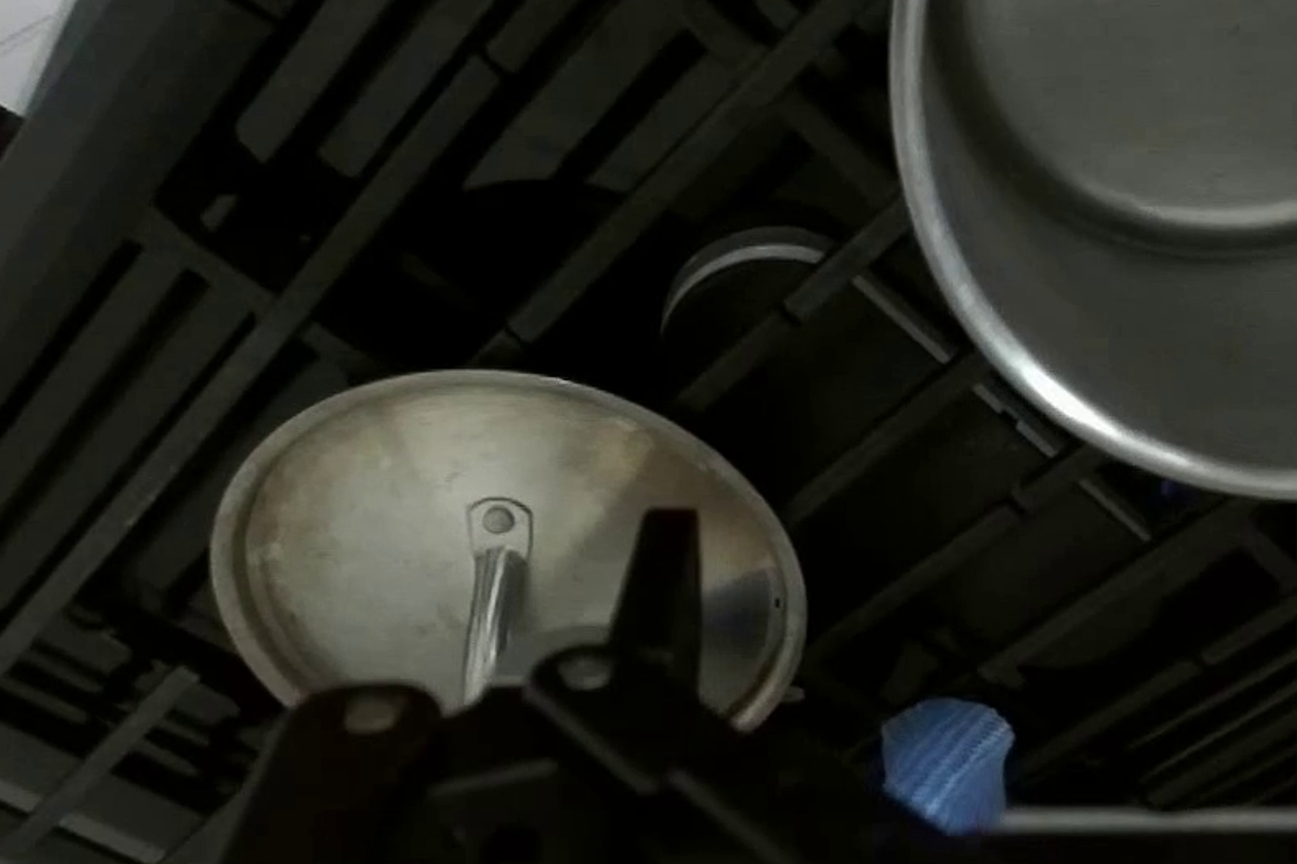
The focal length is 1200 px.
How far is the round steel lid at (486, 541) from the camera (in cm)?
36.6
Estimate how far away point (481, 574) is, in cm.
36.9
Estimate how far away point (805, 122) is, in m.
0.316
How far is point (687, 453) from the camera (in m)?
0.363
